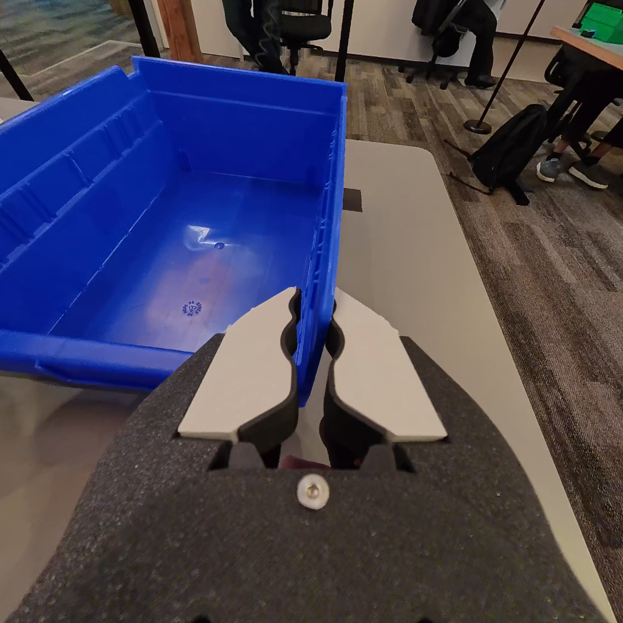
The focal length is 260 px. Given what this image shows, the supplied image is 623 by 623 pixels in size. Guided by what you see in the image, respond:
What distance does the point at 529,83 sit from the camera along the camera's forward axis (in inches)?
132.09

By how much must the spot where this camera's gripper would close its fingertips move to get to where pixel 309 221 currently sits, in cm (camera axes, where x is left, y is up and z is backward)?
(0.3, 9.0, -14.8)

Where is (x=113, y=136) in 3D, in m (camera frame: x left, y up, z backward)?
(0.175, 0.155, -0.231)

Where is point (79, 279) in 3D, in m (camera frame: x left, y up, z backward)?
(0.188, 0.026, -0.212)

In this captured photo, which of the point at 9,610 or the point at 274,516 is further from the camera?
the point at 9,610

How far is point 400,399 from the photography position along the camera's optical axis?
7.1cm

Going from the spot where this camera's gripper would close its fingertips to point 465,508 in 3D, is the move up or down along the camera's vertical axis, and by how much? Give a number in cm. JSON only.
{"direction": "down", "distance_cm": 4.6}

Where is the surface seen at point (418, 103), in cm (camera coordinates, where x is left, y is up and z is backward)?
(-107.7, 209.9, -264.0)

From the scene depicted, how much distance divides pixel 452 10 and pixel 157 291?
3.928m

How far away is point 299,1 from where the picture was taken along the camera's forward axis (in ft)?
6.358

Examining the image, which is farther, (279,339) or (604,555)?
(604,555)

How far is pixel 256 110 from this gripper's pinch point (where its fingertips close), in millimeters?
250

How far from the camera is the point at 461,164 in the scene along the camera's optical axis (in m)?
1.964

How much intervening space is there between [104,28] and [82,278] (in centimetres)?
521.6

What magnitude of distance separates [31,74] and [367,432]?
3929mm

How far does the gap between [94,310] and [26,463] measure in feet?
0.346

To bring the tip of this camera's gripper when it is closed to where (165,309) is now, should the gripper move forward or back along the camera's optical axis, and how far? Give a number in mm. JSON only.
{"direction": "forward", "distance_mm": 70}

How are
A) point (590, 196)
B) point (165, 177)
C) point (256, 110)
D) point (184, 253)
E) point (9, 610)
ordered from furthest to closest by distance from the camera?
1. point (590, 196)
2. point (165, 177)
3. point (256, 110)
4. point (184, 253)
5. point (9, 610)

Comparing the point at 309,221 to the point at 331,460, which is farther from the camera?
the point at 309,221

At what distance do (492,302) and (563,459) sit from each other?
63.6 centimetres

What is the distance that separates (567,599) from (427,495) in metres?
0.022

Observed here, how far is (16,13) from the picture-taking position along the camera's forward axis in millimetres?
3263

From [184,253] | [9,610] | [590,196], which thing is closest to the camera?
[9,610]

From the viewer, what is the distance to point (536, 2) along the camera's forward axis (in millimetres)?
2915

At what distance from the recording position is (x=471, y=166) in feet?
6.415

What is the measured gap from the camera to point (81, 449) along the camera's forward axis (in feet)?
0.510

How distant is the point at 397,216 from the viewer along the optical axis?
0.313 m
